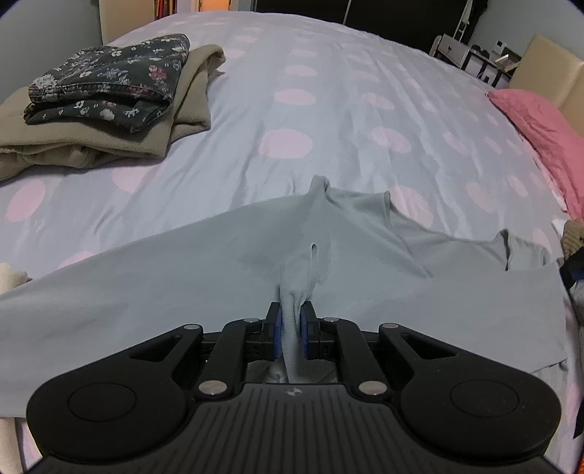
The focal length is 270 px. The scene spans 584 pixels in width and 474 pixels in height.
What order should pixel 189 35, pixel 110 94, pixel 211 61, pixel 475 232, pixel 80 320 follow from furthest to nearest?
pixel 189 35 → pixel 211 61 → pixel 475 232 → pixel 110 94 → pixel 80 320

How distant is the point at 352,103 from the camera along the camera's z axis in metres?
0.437

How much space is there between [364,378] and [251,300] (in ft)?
0.503

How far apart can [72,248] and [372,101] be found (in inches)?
20.92

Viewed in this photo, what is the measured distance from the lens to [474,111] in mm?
625

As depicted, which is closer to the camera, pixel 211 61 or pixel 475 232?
pixel 475 232

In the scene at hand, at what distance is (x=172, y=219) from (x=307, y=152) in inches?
7.17

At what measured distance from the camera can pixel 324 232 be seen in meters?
0.253

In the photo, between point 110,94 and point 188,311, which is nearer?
point 188,311

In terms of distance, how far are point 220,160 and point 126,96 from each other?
14.1 centimetres

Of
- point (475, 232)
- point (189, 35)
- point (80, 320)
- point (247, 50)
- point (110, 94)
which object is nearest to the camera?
point (80, 320)

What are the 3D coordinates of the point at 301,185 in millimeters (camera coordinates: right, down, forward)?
(8, -61, 288)

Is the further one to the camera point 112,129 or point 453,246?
point 453,246

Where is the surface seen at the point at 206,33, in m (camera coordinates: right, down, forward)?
(-0.272, -0.642, 0.616)

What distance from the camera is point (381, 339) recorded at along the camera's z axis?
90 mm

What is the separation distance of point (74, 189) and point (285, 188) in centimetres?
25.0

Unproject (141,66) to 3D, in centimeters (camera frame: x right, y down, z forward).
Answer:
(-18.4, -21.1, 23.6)

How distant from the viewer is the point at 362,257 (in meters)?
0.249

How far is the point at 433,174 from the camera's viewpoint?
360 millimetres

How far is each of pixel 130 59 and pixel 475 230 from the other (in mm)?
522

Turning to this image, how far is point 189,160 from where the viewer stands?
0.916 feet

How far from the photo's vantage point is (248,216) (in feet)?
0.812

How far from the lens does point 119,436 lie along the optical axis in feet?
0.115
